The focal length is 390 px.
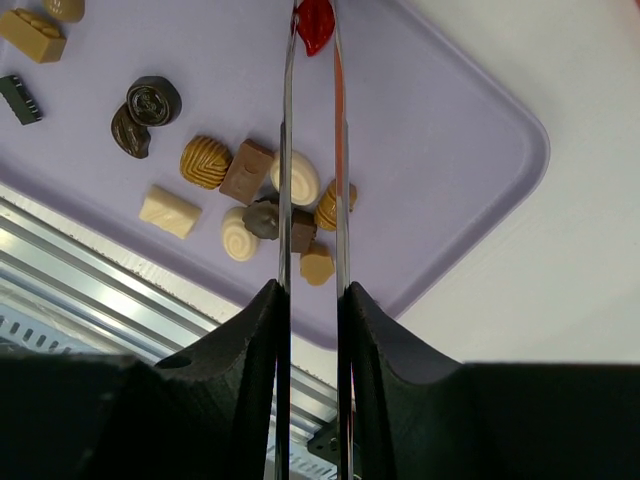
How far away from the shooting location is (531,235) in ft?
0.91

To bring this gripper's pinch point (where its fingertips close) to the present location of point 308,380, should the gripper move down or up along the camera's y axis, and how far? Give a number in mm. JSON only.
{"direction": "down", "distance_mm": 111}

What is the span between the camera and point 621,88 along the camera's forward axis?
22.5 centimetres

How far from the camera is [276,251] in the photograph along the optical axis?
282mm

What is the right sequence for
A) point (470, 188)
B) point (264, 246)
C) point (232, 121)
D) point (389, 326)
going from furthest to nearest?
point (264, 246) > point (470, 188) > point (232, 121) > point (389, 326)

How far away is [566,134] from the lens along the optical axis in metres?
0.24

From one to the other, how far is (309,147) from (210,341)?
0.568ft

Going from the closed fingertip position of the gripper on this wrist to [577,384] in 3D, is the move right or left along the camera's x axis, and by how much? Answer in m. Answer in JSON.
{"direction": "right", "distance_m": 0.025}

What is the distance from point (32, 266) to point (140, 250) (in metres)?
0.10

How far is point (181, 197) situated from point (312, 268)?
10.0 cm

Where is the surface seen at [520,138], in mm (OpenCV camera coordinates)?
(123, -62, 239)

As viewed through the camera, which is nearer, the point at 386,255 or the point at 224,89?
the point at 224,89

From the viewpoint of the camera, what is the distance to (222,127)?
23.6 cm

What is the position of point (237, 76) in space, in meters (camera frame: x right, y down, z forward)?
(-0.048, -0.092, 0.221)

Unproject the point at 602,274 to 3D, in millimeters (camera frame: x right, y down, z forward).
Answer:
(213, 27, 294)

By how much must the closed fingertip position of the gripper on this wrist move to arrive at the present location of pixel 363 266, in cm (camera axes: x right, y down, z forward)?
(3.4, 0.2, 13.9)

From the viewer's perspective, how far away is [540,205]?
0.867ft

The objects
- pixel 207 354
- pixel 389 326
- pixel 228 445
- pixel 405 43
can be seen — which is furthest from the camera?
pixel 405 43

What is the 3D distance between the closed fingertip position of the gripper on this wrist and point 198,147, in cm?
12.7

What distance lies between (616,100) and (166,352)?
1.227ft

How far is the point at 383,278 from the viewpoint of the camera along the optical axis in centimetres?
29.3

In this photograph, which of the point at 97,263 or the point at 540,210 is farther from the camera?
the point at 97,263

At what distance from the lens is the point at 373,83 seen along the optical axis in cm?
22.3

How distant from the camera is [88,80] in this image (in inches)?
8.75

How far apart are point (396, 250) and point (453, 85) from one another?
0.11 m

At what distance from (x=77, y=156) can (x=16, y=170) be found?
42 millimetres
